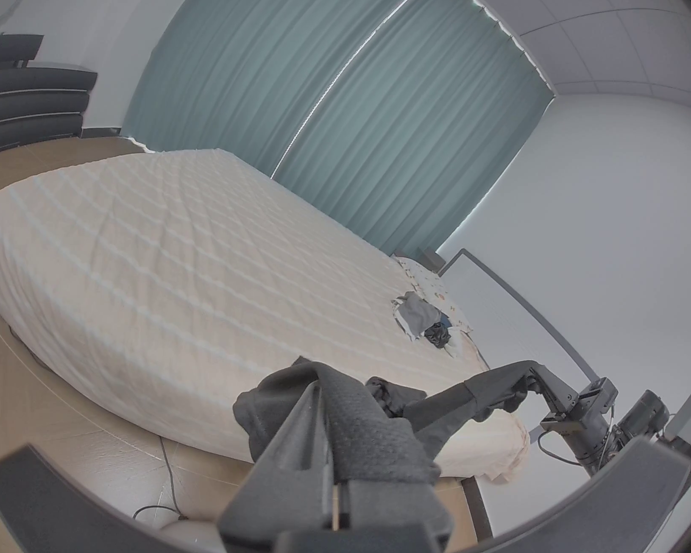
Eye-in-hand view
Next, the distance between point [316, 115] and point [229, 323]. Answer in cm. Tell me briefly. Approximately 174 centimetres.
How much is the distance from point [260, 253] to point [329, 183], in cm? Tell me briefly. That's roughly 136 centimetres.
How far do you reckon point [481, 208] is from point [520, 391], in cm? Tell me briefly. ~210 centimetres
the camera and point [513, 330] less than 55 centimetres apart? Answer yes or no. No.
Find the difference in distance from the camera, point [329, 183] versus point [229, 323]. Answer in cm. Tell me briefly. Roughly 139 centimetres.
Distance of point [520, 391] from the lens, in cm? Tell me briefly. It's roughly 23 centimetres from the lens.
